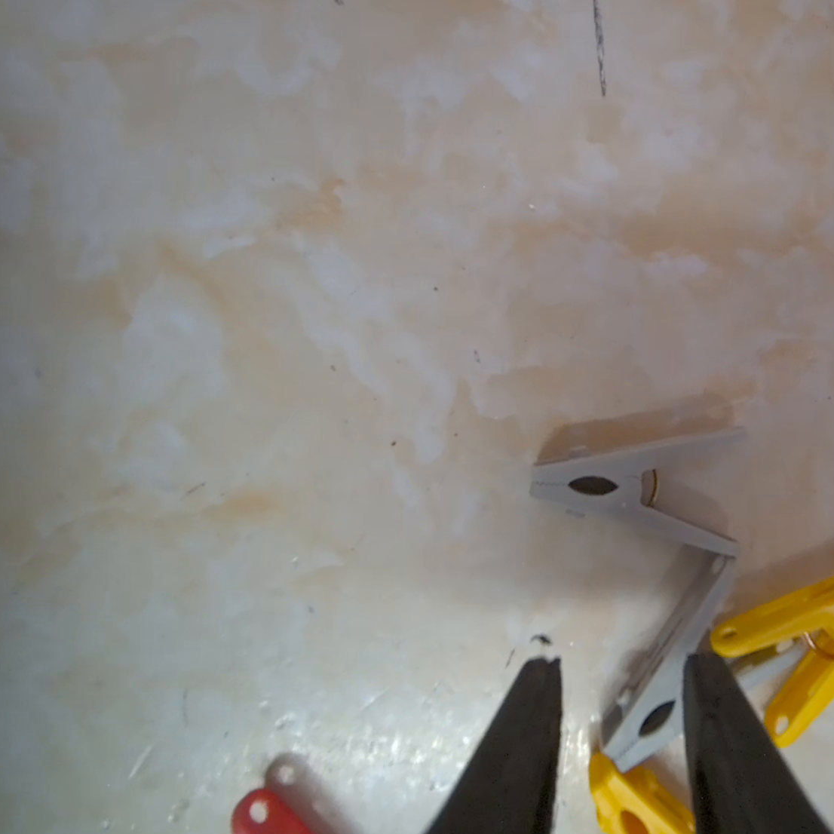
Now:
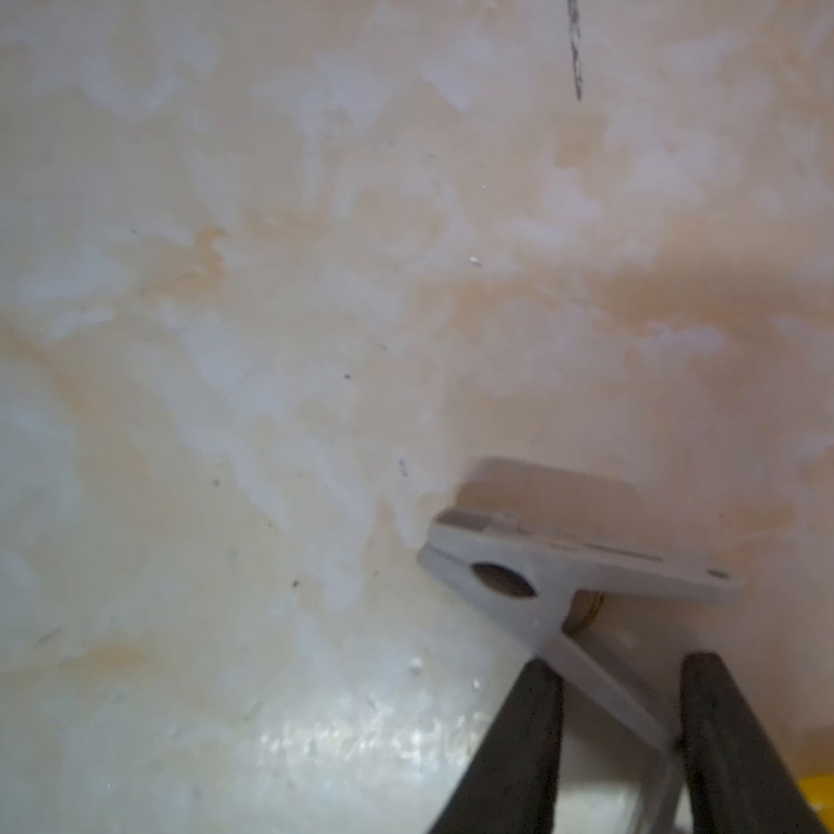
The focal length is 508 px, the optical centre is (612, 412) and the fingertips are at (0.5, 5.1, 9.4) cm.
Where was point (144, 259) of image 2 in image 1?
[280, 199]
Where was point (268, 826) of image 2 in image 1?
[368, 634]
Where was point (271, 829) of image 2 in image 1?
[371, 635]
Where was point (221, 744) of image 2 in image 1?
[331, 570]
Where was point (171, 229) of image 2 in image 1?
[302, 178]
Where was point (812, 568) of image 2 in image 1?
[769, 425]
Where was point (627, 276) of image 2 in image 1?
[638, 220]
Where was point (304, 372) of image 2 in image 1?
[402, 286]
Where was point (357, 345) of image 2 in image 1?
[442, 266]
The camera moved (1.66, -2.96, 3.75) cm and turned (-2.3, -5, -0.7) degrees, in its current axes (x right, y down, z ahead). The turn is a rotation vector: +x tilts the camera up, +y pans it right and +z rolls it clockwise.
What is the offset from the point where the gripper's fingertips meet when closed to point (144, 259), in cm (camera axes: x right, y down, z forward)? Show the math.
In image 1: (280, 199)
Lens distortion: small
Corrected for the turn = (280, 199) rotated by (2.3, 5, 0.7) degrees = (338, 183)
Shift in x = 338 − 144 = 194 px
Pixels from centre = 338 − 612 = -274 px
Depth = (focal length × move right − pixels from centre × move ahead) / shift = (508 × 1.66 − (-274) × 3.75) / 194 = (843.28 − (-1027.5)) / 194 = 1870.78 / 194 = 9.6 cm
Right of the camera ≈ -8.9 cm
Down from the camera ≈ -2.7 cm
Offset = (right, down, depth) − fingertips = (-8.9, -2.7, 9.6) − (0.5, 5.1, 9.4) = (-9.4, -7.8, 0.2) cm
Between the fingers? no
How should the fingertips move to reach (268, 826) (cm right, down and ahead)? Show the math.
In image 1: (368, 634)
Lens distortion: small
Corrected for the turn = (368, 634) rotated by (2.3, 5, 0.7) degrees = (421, 600)
Shift in y = 600 − 826 = -226 px
Pixels from centre = 600 − 412 = 188 px
Depth = (focal length × move down − pixels from centre × move ahead) / shift = (508 × (-2.96) − 188 × 3.75) / (-226) = (-1503.68 − 705) / (-226) = -2208.68 / (-226) = 9.8 cm
Right of the camera ≈ -6.6 cm
Down from the camera ≈ 7.5 cm
Offset = (right, down, depth) − fingertips = (-6.6, 7.5, 9.8) − (0.5, 5.1, 9.4) = (-7.1, 2.4, 0.4) cm
Between the fingers? no
